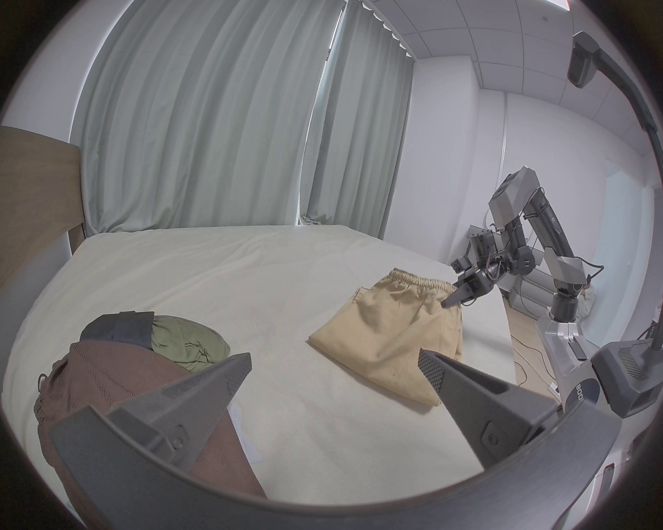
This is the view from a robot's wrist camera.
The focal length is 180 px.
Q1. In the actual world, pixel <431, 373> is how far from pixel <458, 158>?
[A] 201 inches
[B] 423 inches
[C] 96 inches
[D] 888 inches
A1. C

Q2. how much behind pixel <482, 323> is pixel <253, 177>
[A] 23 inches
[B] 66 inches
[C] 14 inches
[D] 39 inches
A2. A

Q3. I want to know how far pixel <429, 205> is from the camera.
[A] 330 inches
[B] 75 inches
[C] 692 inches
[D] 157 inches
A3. B

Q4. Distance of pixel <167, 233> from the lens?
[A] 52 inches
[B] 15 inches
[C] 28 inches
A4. C

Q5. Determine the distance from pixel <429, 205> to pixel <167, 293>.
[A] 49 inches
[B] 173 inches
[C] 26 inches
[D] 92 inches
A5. D

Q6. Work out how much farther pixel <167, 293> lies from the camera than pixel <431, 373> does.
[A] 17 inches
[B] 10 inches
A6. B

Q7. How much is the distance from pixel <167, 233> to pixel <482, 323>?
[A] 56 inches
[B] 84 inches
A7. A

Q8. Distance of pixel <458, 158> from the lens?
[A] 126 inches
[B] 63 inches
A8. B

